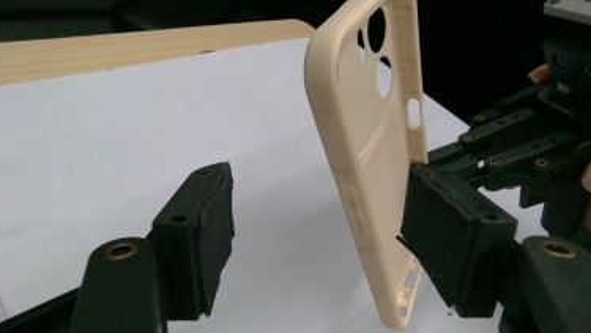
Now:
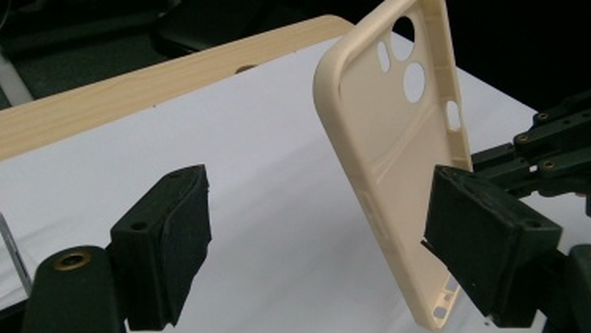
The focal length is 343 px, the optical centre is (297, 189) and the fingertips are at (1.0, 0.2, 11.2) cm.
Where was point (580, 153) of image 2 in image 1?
[519, 150]
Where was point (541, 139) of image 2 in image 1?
[482, 138]
